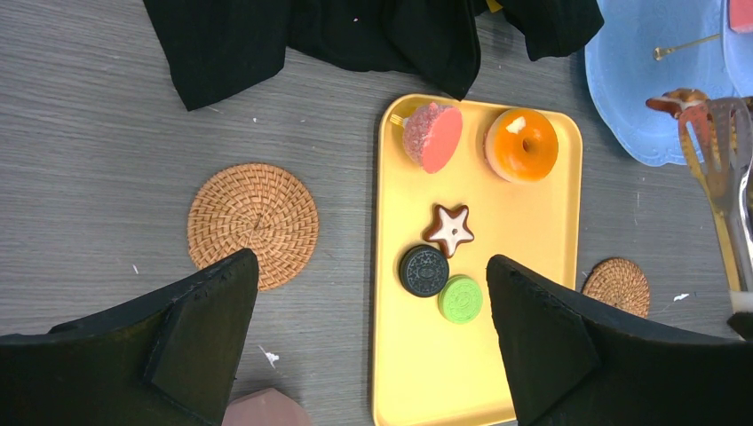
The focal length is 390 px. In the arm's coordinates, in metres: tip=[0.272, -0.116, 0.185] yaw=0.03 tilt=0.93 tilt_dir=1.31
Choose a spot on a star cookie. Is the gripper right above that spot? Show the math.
Star cookie: pixel (447, 232)
Going straight down, the gripper lands at: (297, 237)
Error right in the image ≈ 0.130 m
Error up in the image ≈ 0.003 m
Image right, in the arm's axes = (cos(yaw), sin(yaw)) = (cos(0.03), sin(0.03)) = (1.000, 0.030)
Image up, in the arm's axes = (-sin(yaw), cos(yaw)) = (-0.030, 1.000)
Move = error right · image right + error up · image up = 0.130 · (1.000, 0.030) + 0.003 · (-0.030, 1.000) = (0.130, 0.007) m
Goal = tip + move = (0.272, -0.116) + (0.130, 0.007) = (0.402, -0.109) m
Distance to move = √(0.130² + 0.007²) = 0.130 m
Lined up (within 0.02 m)? 0.130 ≥ 0.02, so no
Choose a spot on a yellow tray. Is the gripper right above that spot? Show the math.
Yellow tray: pixel (440, 381)
Going straight down, the gripper lands at: (297, 237)
Error right in the image ≈ 0.136 m
Error up in the image ≈ -0.138 m
Image right, in the arm's axes = (cos(yaw), sin(yaw)) = (cos(0.03), sin(0.03)) = (1.000, 0.030)
Image up, in the arm's axes = (-sin(yaw), cos(yaw)) = (-0.030, 1.000)
Move = error right · image right + error up · image up = 0.136 · (1.000, 0.030) + (-0.138) · (-0.030, 1.000) = (0.140, -0.134) m
Goal = tip + move = (0.272, -0.116) + (0.140, -0.134) = (0.412, -0.250) m
Distance to move = √(0.140² + (-0.134)²) = 0.194 m
Lined up (within 0.02 m)? 0.194 ≥ 0.02, so no
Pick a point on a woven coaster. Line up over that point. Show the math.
Woven coaster: pixel (252, 208)
Going straight down, the gripper lands at: (297, 237)
Error right in the image ≈ -0.034 m
Error up in the image ≈ 0.023 m
Image right, in the arm's axes = (cos(yaw), sin(yaw)) = (cos(0.03), sin(0.03)) = (1.000, 0.030)
Image up, in the arm's axes = (-sin(yaw), cos(yaw)) = (-0.030, 1.000)
Move = error right · image right + error up · image up = -0.034 · (1.000, 0.030) + 0.023 · (-0.030, 1.000) = (-0.035, 0.022) m
Goal = tip + move = (0.272, -0.116) + (-0.035, 0.022) = (0.237, -0.094) m
Distance to move = √((-0.035)² + 0.022²) = 0.041 m
Already lined up (within 0.02 m)? 0.041 ≥ 0.02, so no
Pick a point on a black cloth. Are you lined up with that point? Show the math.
Black cloth: pixel (225, 37)
Going straight down, the gripper lands at: (297, 237)
Error right in the image ≈ -0.054 m
Error up in the image ≈ 0.138 m
Image right, in the arm's axes = (cos(yaw), sin(yaw)) = (cos(0.03), sin(0.03)) = (1.000, 0.030)
Image up, in the arm's axes = (-sin(yaw), cos(yaw)) = (-0.030, 1.000)
Move = error right · image right + error up · image up = -0.054 · (1.000, 0.030) + 0.138 · (-0.030, 1.000) = (-0.058, 0.136) m
Goal = tip + move = (0.272, -0.116) + (-0.058, 0.136) = (0.214, 0.020) m
Distance to move = √((-0.058)² + 0.136²) = 0.148 m
Lined up (within 0.02 m)? 0.148 ≥ 0.02, so no
